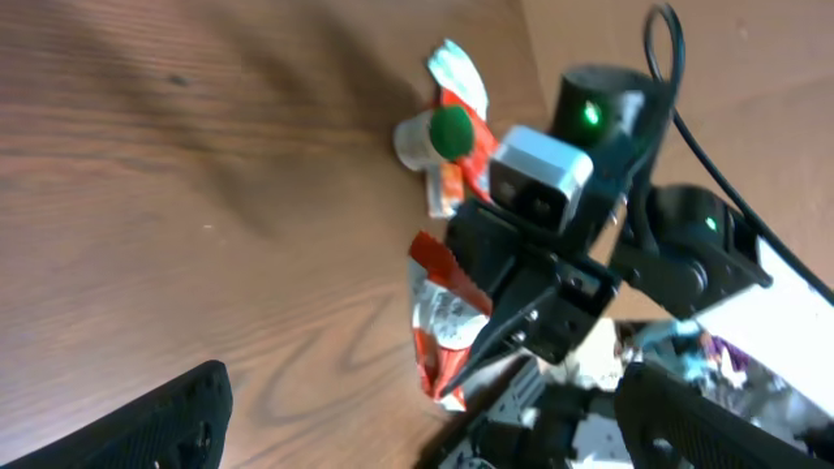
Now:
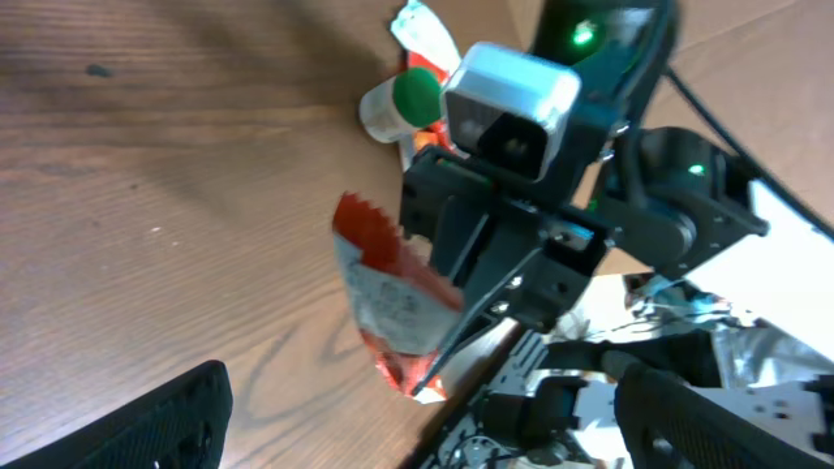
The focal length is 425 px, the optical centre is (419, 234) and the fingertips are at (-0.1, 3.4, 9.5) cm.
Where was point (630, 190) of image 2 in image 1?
[643, 239]
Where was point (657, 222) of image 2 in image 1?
[671, 265]
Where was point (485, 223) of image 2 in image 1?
[513, 263]
